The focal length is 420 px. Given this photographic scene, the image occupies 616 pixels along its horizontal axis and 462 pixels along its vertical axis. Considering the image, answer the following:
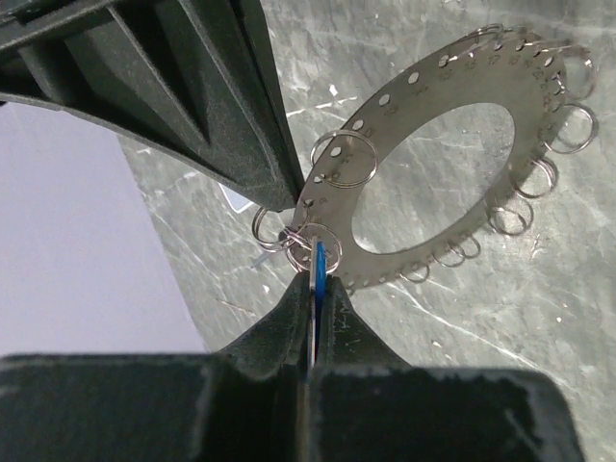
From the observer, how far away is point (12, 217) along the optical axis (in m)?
0.56

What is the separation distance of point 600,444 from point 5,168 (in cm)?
68.1

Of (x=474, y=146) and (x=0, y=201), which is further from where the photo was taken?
(x=0, y=201)

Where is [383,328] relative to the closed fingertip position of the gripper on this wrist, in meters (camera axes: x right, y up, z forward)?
(0.061, -0.067, 0.209)

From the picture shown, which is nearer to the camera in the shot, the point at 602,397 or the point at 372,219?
the point at 602,397

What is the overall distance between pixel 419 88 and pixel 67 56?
0.12 meters

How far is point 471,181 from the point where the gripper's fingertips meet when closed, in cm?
14.0

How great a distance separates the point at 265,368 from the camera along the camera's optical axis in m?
0.07

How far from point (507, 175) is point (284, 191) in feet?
0.46

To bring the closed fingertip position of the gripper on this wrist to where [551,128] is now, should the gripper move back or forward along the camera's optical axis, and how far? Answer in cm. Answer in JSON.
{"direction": "forward", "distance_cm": 4.4}

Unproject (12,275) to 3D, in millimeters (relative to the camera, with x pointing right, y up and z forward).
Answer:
(-382, -58, 565)

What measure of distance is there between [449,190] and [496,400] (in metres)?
0.24

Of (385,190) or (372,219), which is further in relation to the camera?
(372,219)

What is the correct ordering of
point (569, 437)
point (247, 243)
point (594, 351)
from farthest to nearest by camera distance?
point (247, 243), point (594, 351), point (569, 437)

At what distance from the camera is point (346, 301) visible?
0.368 ft

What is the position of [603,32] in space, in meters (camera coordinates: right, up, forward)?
(0.128, 0.086, 0.169)

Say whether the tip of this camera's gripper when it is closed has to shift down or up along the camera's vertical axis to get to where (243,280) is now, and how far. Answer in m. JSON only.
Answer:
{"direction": "down", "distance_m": 0.043}

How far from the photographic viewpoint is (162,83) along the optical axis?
0.13 m

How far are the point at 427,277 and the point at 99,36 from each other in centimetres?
24.2

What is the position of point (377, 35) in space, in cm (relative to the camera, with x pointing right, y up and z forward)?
(4.3, 12.0, 25.1)

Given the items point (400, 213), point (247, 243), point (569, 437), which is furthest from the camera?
point (247, 243)

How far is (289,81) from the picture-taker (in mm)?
323

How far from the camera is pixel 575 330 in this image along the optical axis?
23.0 centimetres

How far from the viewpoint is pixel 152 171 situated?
588 millimetres

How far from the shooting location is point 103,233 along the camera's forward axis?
2.079 feet

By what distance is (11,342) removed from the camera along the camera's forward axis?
56.7cm

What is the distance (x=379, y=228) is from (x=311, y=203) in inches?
6.70
